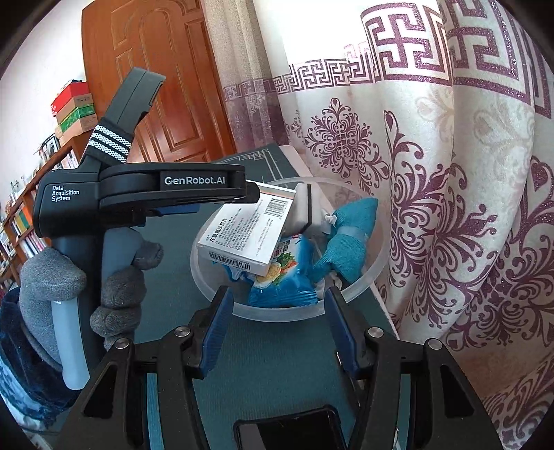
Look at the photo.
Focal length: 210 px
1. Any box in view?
Yes
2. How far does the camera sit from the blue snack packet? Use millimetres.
158
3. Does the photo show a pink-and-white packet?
No
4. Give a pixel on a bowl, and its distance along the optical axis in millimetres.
(366, 280), 159 millimeters
